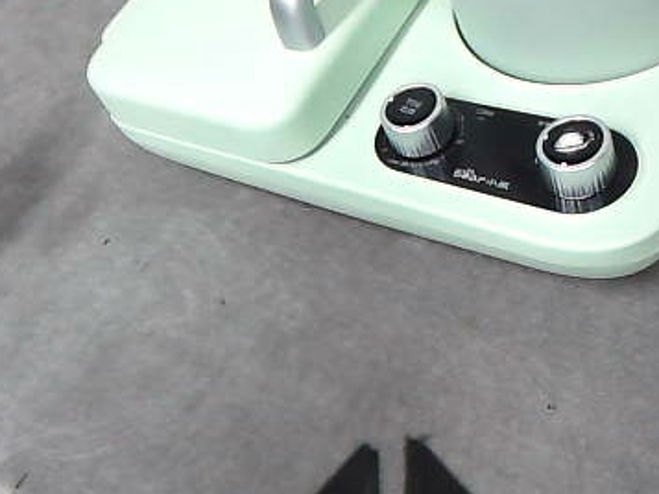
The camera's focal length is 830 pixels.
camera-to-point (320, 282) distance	46 centimeters
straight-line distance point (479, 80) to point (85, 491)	30 centimeters
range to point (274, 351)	45 centimeters
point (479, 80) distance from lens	43 centimeters
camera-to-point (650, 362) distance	37 centimeters
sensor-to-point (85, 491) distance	44 centimeters
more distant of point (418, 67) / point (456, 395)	point (418, 67)
